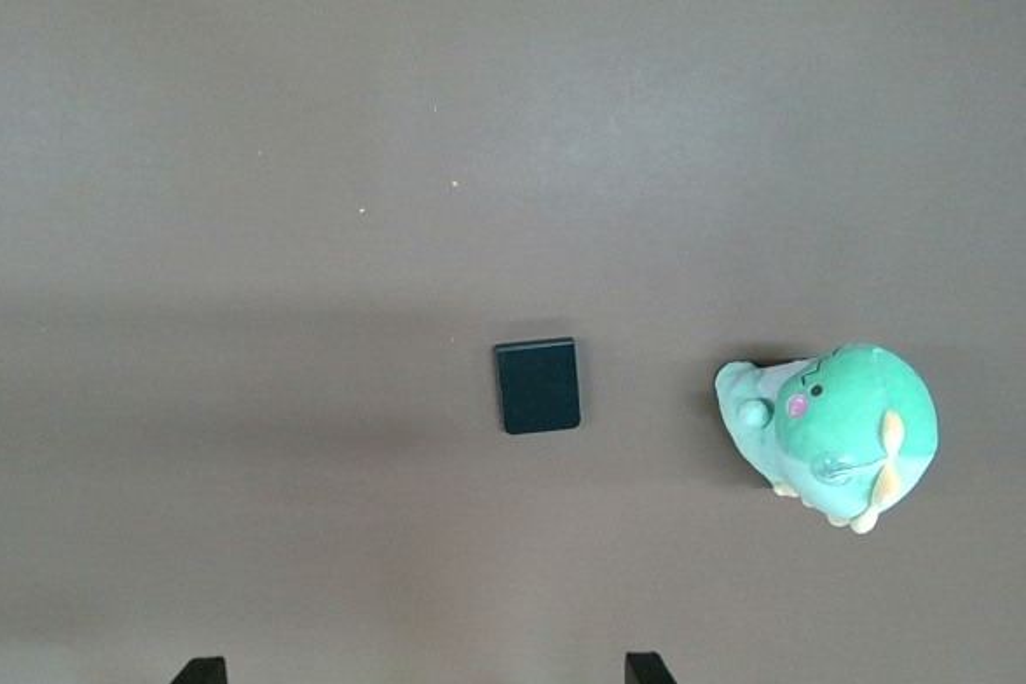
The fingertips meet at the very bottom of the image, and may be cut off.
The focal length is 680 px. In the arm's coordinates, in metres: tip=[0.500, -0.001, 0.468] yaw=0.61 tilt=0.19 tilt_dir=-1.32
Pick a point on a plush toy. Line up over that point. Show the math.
Plush toy: at (838, 428)
Spot straight below the gripper: (488, 338)
Offset right in the picture: about 0.240 m
Offset up in the picture: about -0.034 m
Picture right, in the arm's axes = (cos(yaw), sin(yaw)) = (cos(0.61), sin(0.61)) = (0.820, 0.573)
Picture up, in the arm's axes = (-sin(yaw), cos(yaw)) = (-0.573, 0.820)
Move = offset right * picture right + offset up * picture up = 0.240 * (0.820, 0.573) + (-0.034) * (-0.573, 0.820) = (0.216, 0.110) m
Goal = tip + move = (0.500, -0.001) + (0.216, 0.110) = (0.716, 0.109) m
Distance to move = sqrt(0.216^2 + 0.110^2) = 0.242 m
Already lined up (within 0.02 m)? 0.242 >= 0.02, so no
